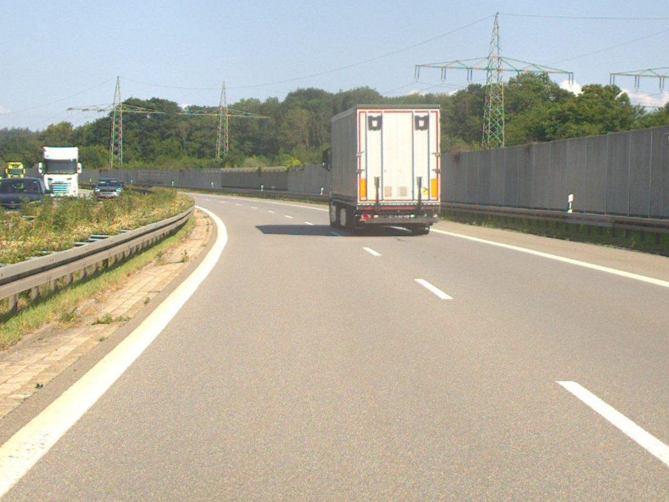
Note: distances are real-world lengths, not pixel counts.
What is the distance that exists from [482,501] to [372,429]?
113 inches

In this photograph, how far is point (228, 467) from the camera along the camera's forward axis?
36.9 feet

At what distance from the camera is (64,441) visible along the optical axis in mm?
12439

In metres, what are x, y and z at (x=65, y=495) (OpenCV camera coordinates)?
(-1.31, 1.18, 10.22)

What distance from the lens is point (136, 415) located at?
45.4 feet

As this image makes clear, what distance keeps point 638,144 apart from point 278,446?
175ft

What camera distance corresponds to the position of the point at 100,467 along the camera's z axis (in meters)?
11.2

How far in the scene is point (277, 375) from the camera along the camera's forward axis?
16465mm

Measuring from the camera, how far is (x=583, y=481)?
10702 millimetres

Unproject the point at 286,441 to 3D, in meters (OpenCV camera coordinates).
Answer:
(-0.28, 1.13, 12.43)

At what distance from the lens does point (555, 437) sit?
1271 cm

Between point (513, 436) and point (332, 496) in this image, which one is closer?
point (332, 496)

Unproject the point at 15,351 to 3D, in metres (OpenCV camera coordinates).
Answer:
(-2.88, 0.89, 18.86)

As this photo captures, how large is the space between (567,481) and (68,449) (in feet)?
9.91

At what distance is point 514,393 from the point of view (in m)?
15.1

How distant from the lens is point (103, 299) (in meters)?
26.9

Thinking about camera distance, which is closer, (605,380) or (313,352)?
(605,380)

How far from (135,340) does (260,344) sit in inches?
47.0

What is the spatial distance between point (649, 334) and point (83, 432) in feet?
30.5

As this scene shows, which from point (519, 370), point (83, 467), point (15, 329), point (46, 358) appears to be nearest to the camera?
point (83, 467)

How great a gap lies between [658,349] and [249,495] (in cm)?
952

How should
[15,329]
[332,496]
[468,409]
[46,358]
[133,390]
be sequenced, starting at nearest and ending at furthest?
[332,496] < [468,409] < [133,390] < [46,358] < [15,329]

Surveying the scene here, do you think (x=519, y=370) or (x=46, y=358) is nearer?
(x=519, y=370)
